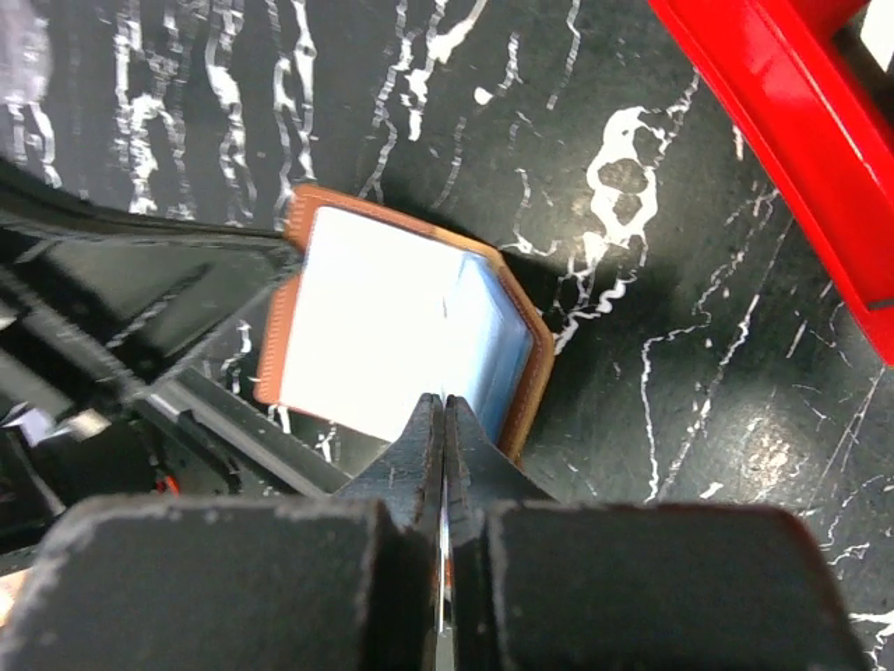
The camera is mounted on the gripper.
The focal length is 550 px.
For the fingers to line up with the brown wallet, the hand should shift 2 in to the left.
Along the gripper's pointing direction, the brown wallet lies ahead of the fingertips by 4 in.
